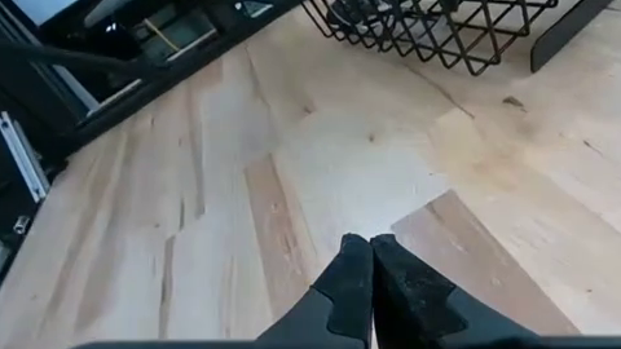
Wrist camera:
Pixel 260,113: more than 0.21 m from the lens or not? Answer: Yep
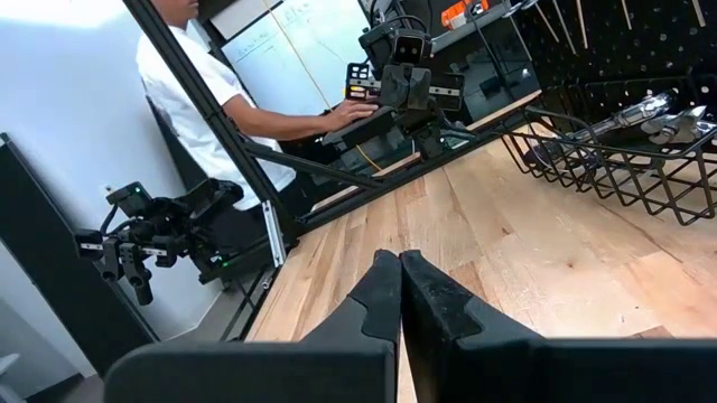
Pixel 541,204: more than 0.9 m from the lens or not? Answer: Nope
